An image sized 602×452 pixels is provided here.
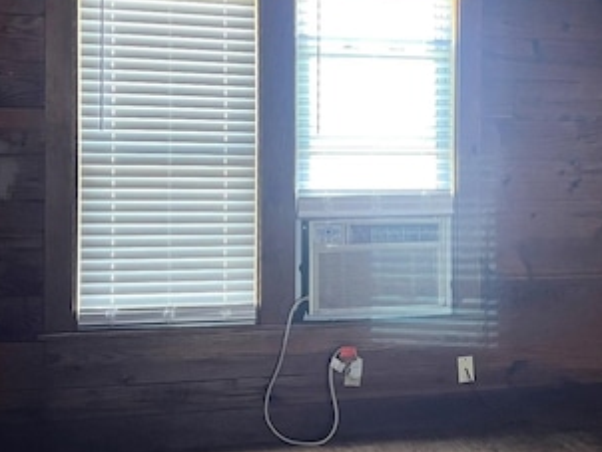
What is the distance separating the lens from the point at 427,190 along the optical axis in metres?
3.71

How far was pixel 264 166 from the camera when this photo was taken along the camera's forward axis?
3601 millimetres

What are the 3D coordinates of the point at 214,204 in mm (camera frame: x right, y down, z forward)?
(-345, -93, 3593)

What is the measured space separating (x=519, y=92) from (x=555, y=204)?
0.53 meters

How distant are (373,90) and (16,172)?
4.74ft

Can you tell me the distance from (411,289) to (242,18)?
134cm

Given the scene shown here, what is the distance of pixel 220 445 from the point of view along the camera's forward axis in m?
3.62

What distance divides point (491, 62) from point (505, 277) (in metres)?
0.95

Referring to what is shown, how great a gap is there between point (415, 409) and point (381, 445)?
249 millimetres

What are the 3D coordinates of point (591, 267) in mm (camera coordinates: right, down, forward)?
(1317, 193, 3840)

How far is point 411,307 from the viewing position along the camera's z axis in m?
3.71

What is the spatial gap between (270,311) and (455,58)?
1341 millimetres

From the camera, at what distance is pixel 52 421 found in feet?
11.6

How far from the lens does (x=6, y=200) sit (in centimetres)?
347

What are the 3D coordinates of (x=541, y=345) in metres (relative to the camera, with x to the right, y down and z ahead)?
(1.07, 0.53, 3.82)

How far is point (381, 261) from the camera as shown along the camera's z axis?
3.66 metres

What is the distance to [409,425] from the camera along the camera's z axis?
373 cm

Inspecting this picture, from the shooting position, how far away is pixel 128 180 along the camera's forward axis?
11.6ft
